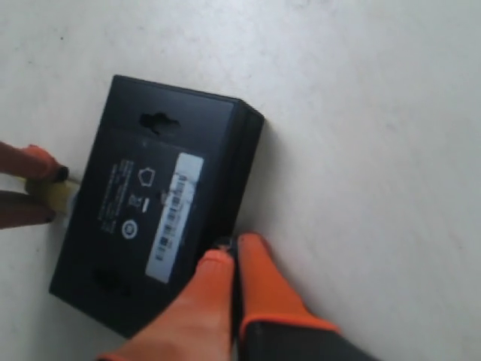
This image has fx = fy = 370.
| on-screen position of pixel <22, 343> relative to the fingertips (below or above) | below |
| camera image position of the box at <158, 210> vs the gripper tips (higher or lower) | higher |
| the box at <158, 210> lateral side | left |
